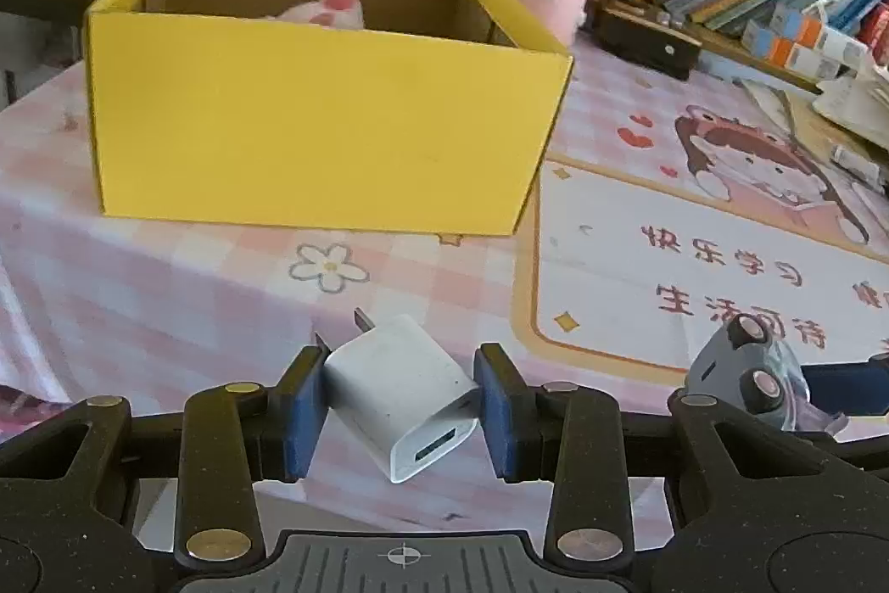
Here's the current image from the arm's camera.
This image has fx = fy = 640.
(1) Determine the physical width of the white charger plug near (x=396, y=389). Use millimeters. Return JSON.
Solution: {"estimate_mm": 28}
(2) closer one? the pink plush toy near (x=340, y=6) / the yellow cardboard box near (x=420, y=121)
Return JSON.
Solution: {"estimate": "yellow cardboard box"}
